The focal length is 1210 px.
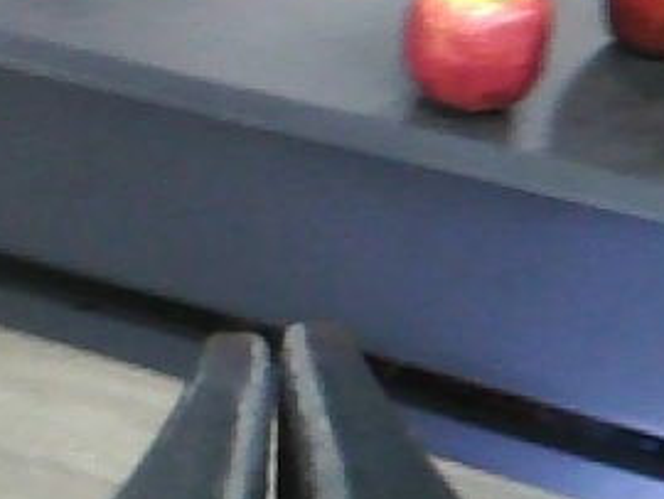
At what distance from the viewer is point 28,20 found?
0.708 m

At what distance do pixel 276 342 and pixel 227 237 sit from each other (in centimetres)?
5.1

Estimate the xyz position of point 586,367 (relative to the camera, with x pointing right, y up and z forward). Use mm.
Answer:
(104, -48, 517)

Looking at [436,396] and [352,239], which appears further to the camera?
[436,396]

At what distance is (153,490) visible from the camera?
0.295ft

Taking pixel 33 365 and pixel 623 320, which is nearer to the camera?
pixel 623 320

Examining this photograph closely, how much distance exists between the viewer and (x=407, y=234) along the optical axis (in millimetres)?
508

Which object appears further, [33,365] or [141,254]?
[33,365]

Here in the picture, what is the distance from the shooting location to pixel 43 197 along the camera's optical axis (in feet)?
1.831

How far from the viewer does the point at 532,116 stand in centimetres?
66.9

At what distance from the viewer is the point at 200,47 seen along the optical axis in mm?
701

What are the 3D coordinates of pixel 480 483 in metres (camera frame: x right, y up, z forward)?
(0.077, -0.122, 0.668)

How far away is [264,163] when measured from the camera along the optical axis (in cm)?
51.0

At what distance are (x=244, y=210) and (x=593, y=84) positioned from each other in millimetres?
275

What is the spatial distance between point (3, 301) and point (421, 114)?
0.258m

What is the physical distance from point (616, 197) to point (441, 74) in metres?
0.184

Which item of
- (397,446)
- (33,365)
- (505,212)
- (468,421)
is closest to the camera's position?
(397,446)

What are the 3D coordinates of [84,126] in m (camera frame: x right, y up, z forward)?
(-0.109, 0.053, 0.528)

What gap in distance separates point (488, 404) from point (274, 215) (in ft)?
0.592

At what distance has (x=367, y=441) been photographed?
96mm

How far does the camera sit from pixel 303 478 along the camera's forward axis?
98 millimetres

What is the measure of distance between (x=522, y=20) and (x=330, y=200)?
179 mm

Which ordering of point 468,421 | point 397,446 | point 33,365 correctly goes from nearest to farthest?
point 397,446 < point 468,421 < point 33,365
